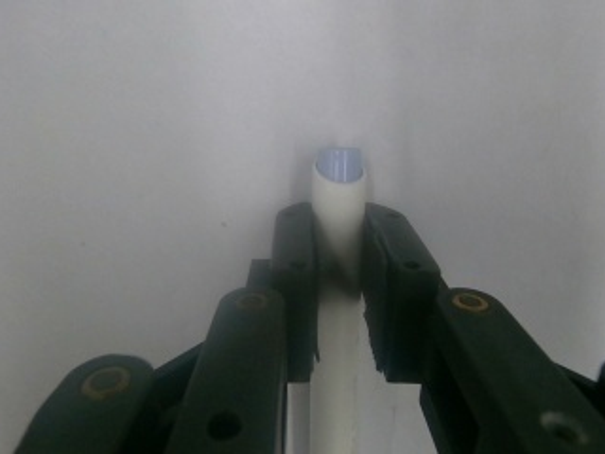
Give me the range from the camera to the white stick at [339, 203]. Use meters.
0.090m
Pick the farther one: the spot at pixel [38, 42] or the spot at pixel [534, 292].
The spot at pixel [534, 292]
0.057m — is the spot at pixel [443, 46] closer than that to the camera?
No
Q: distance between the white stick at [339, 203] and the spot at pixel [38, 42]? Use meters.
0.083m
What's the depth of the spot at pixel [0, 129] in this frame? Use meters.
0.104m
How far from the camera would you say the spot at pixel [345, 375] is? Use meters.
0.103m
The spot at pixel [97, 324] — depth? Use meters.
0.118m
how far away is the spot at pixel [345, 375] from the spot at pixel [0, 129]
Use meters.
0.107m
